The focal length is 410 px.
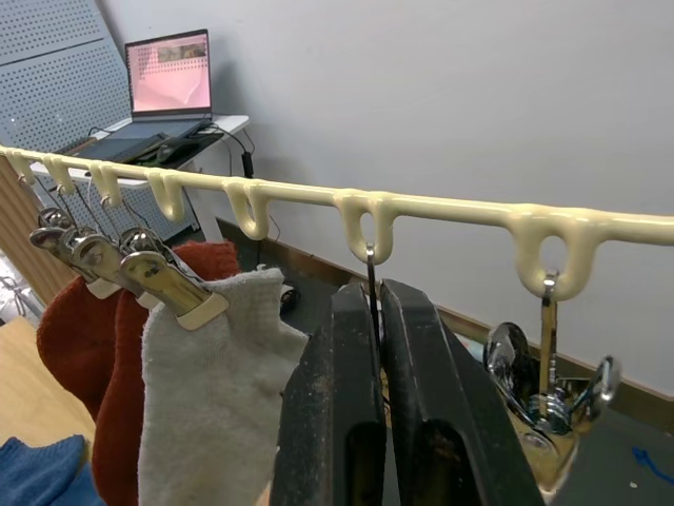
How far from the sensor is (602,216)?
82 mm

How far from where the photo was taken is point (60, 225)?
0.159 metres

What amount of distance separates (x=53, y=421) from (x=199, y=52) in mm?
1047

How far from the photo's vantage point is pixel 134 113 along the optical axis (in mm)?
1330

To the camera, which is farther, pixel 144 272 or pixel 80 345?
pixel 80 345

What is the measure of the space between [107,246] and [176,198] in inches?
1.46

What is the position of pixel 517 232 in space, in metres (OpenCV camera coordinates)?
(0.039, -0.004, 0.091)

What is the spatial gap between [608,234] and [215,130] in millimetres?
1116

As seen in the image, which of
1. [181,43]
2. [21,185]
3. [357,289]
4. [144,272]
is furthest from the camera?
[181,43]

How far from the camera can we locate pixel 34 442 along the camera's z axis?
1.206 ft

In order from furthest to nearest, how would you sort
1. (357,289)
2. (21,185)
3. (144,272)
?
(21,185), (144,272), (357,289)

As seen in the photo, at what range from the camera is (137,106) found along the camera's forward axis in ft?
4.330

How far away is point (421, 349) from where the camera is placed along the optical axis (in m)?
0.070

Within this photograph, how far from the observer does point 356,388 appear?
63mm

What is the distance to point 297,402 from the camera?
0.214ft

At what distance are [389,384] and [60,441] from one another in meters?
0.403

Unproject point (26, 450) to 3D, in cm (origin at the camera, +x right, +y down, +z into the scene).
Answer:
(-27.4, 17.6, 35.6)

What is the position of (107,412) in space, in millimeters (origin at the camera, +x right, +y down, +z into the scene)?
(-93, 65, 163)

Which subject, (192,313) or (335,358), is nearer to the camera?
(335,358)

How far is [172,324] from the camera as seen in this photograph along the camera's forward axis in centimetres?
14.0

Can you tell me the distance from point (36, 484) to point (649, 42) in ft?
2.967

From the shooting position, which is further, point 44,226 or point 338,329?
point 44,226

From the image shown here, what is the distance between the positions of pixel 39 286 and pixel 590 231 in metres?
0.527
